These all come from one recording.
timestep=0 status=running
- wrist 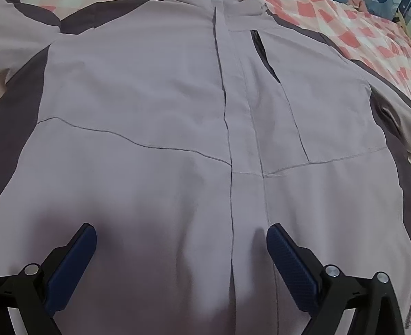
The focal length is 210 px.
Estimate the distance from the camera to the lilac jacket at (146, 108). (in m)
0.166 meters

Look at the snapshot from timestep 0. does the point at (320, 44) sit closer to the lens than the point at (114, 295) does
No

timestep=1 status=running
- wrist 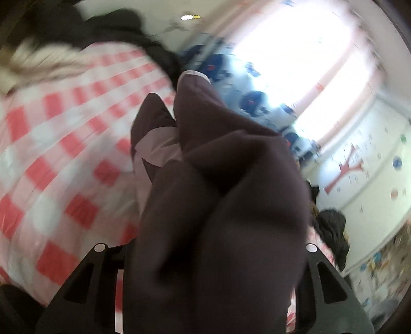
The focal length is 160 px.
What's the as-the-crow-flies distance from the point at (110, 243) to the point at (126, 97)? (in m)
0.489 meters

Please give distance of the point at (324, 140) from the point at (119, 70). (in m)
1.807 meters

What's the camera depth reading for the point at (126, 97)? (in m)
0.479 meters

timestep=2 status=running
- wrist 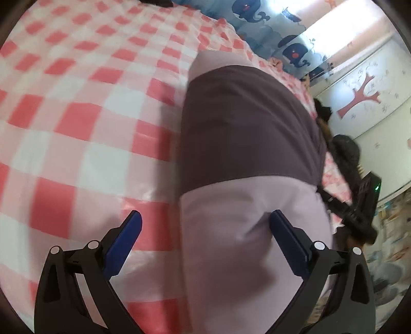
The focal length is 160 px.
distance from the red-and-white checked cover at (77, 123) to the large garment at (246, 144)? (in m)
0.172 meters

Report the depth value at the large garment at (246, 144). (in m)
0.124 meters

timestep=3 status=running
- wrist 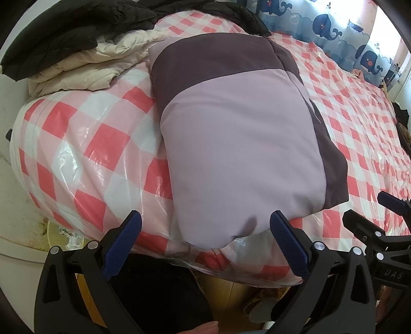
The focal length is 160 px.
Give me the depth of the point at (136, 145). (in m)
0.225 meters

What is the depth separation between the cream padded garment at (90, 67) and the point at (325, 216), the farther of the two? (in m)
0.045 meters

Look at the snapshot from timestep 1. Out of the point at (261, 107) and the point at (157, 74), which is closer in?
The point at (157, 74)

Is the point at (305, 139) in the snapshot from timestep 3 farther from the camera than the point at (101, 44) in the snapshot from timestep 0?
No

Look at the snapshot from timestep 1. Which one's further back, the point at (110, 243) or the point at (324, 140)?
The point at (324, 140)

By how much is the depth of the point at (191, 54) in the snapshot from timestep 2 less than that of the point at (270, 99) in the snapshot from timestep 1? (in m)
0.751 meters

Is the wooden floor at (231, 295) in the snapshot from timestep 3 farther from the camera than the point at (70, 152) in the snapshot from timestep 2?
Yes

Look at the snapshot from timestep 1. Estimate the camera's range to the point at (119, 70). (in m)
0.461 meters

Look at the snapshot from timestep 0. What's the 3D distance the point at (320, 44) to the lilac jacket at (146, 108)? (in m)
0.380 meters

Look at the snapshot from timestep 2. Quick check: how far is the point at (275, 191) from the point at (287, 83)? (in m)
1.108 meters

